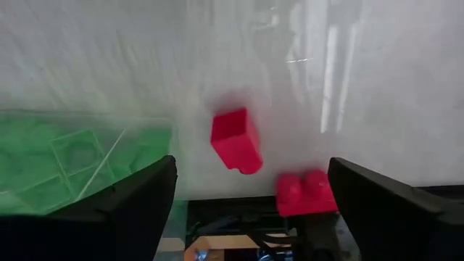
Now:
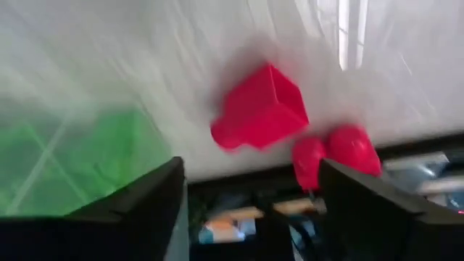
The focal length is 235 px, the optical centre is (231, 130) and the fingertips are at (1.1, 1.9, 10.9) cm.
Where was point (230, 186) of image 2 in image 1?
[222, 207]
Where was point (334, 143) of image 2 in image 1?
[307, 182]
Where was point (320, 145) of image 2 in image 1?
[298, 182]
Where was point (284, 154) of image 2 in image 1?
[270, 185]
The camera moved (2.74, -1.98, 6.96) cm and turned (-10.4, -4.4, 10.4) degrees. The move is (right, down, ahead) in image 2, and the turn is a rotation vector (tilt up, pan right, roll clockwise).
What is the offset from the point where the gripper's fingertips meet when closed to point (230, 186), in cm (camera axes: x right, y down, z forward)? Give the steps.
Same point in image 1: (222, 207)
Lens distortion: small
Without the rotation = (222, 207) rotated by (10.4, 4.4, -10.4) degrees = (250, 161)
Parallax in y = 161 - 186 = -25 px
Pixels from centre = 161 - 130 = 31 px
Depth = (focal length × move down - pixels from centre × move ahead) / parallax = (235 × (-1.98) - 31 × 6.96) / (-25) = (-465.3 - 215.76) / (-25) = -681.06 / (-25) = 27.2 cm
Right of the camera = (x - centre x) × depth / focal length = (230 - 231) × 27.2 / 235 = -0.1 cm
Down from the camera = (y - centre y) × depth / focal length = (186 - 130) × 27.2 / 235 = 6.5 cm
Offset = (right, down, depth) - fingertips = (-0.1, 6.5, 27.2) - (1.1, 1.9, 10.9) = (-1.2, 4.6, 16.3) cm
Would the fingertips close on that exact spot? no
